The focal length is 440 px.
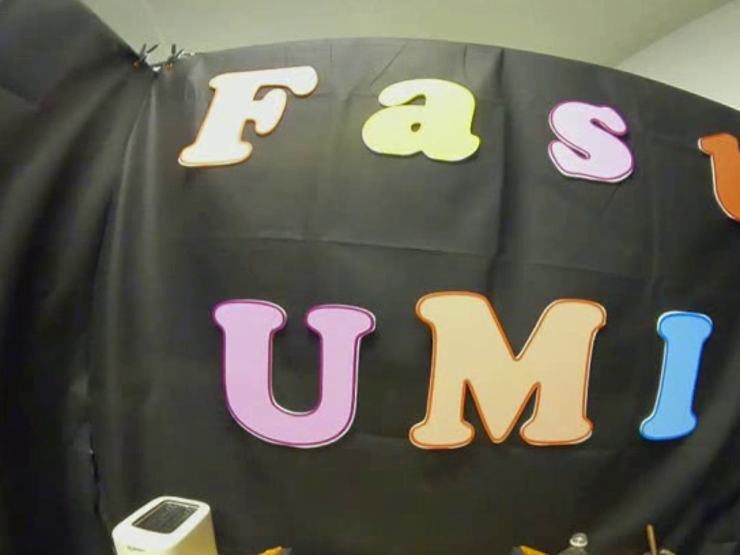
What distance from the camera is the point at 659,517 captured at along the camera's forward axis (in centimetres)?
59.1

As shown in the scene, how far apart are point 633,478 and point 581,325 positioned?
1.195 feet

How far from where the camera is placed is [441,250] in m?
0.723

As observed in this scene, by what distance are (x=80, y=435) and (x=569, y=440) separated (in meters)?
0.925

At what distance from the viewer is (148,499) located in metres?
0.648

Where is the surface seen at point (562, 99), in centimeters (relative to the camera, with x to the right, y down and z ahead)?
(38.0, -44.1, 77.7)

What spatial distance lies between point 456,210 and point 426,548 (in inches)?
27.05

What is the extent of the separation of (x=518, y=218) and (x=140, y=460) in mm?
853

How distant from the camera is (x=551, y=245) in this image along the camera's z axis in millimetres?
719

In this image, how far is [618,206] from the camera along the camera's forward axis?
2.381 feet

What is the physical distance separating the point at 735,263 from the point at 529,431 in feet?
2.007

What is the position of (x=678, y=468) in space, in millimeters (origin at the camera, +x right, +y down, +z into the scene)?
(603, 393, 610)

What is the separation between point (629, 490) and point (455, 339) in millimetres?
499

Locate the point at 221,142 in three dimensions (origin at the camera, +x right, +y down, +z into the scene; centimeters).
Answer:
(-29.4, -31.6, 79.6)

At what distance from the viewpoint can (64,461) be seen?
0.598m

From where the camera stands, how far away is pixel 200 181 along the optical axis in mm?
777

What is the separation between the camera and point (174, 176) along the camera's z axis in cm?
78.5

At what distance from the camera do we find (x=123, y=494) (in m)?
0.650
